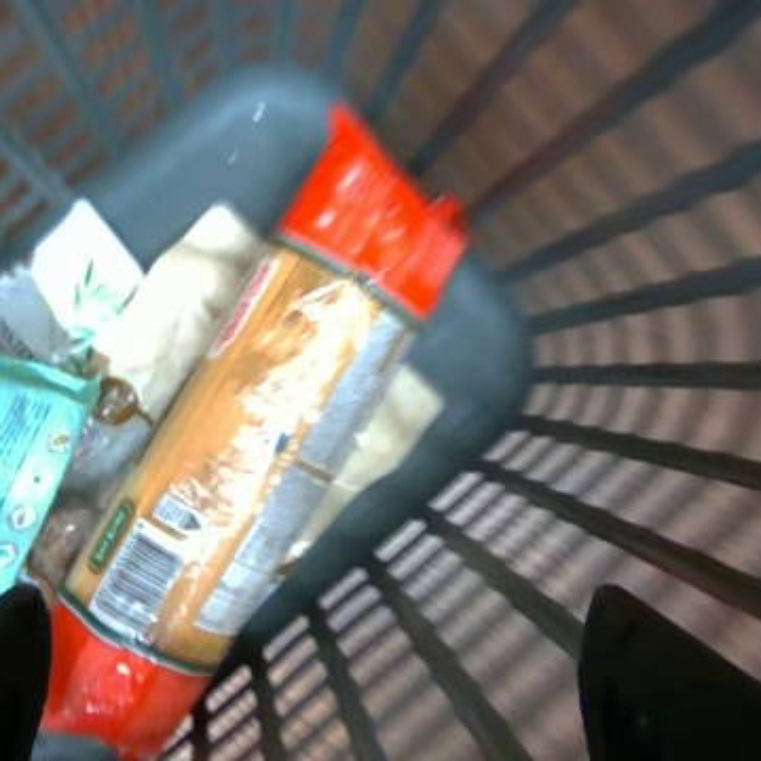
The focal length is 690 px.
Q1. Quick check: is the white barcode label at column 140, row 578 on the right side of the gripper? Return JSON.
A1. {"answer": false}

Q2. Horizontally, relative to the basket at column 694, row 356, is the white barcode label left or right in the picture? Return JSON.
A2. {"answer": "left"}

Q3. As seen in the frame, should the white barcode label be carried up or down to reach the basket at column 694, row 356? Return JSON.
A3. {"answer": "up"}

